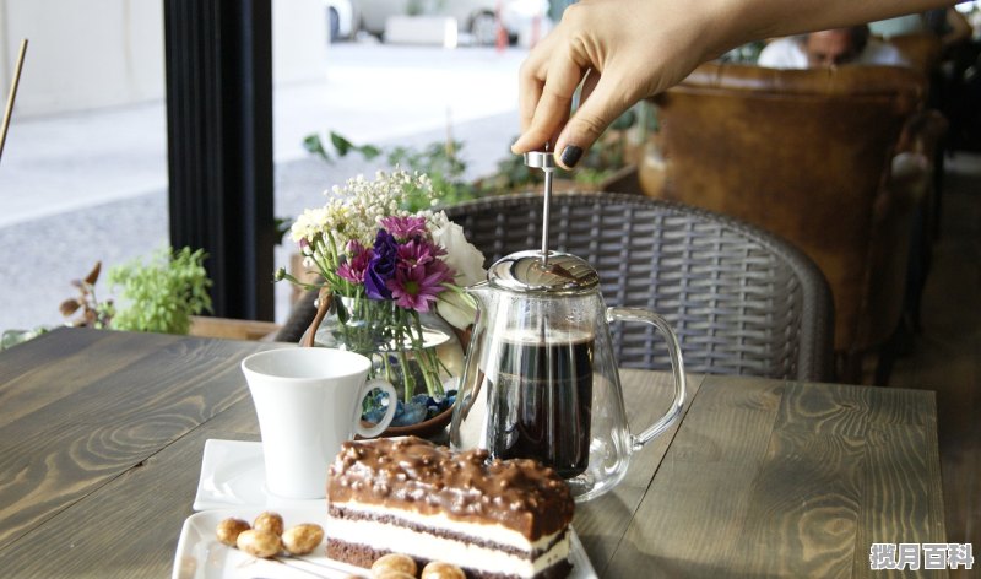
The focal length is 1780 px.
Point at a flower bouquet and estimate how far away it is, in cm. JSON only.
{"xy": [391, 286], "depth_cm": 132.5}
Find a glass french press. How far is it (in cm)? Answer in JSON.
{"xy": [553, 368], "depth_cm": 124.5}
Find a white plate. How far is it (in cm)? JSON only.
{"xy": [238, 479], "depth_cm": 132.0}
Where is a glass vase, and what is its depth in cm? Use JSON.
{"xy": [397, 352], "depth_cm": 136.8}
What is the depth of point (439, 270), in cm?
134.7
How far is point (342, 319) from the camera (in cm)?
136.4
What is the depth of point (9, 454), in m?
1.38
